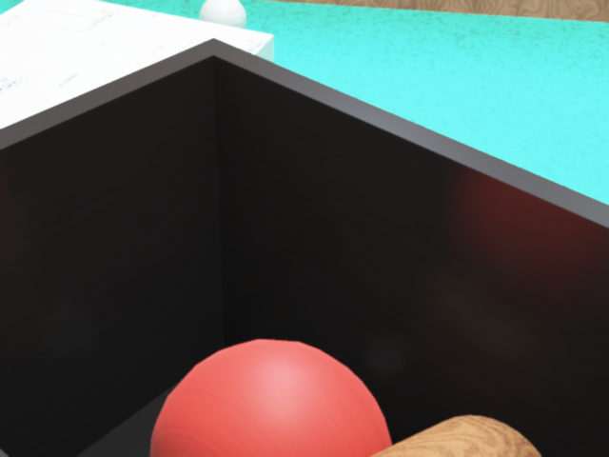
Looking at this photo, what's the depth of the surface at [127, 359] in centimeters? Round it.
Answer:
41 cm
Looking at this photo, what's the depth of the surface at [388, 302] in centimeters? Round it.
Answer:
37 cm
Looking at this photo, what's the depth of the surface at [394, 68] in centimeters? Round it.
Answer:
74 cm
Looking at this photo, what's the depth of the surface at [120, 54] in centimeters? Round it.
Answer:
62 cm
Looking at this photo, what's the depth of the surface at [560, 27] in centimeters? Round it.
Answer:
82 cm
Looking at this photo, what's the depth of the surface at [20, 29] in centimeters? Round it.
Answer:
65 cm
